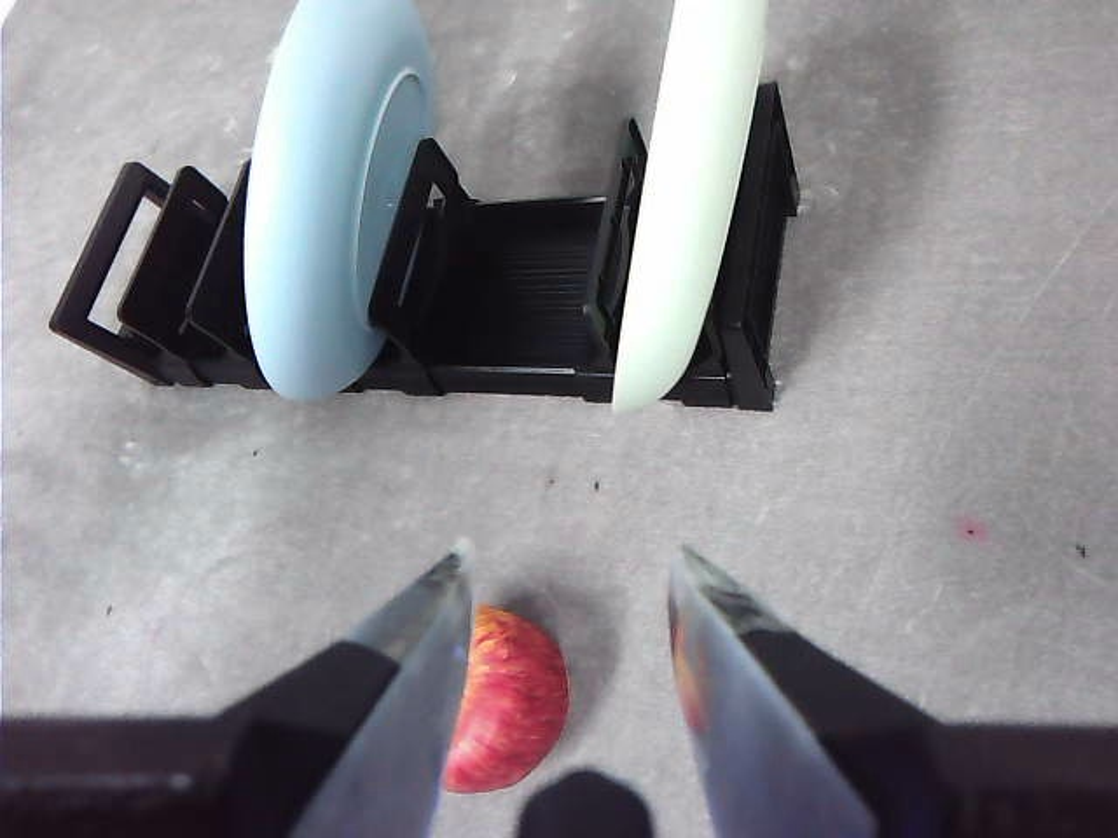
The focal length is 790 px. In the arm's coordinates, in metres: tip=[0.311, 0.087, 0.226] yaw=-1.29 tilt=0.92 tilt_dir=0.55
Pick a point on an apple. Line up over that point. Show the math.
Apple: at (512, 699)
Where the gripper would land: (750, 732)
Error right in the image ~ -0.078 m
Error up in the image ~ 0.008 m
Image right, in the arm's axes = (cos(yaw), sin(yaw)) = (cos(-1.29), sin(-1.29)) = (0.277, -0.961)
Image up, in the arm's axes = (-sin(yaw), cos(yaw)) = (0.961, 0.277)
Move = error right * image right + error up * image up = -0.078 * (0.277, -0.961) + 0.008 * (0.961, 0.277) = (-0.014, 0.077) m
New position = tip + move = (0.311, 0.087) + (-0.014, 0.077) = (0.297, 0.164) m
Length of the move = sqrt((-0.014)**2 + 0.077**2) = 0.078 m
Already lined up (within 0.02 m)? 0.078 >= 0.02, so no
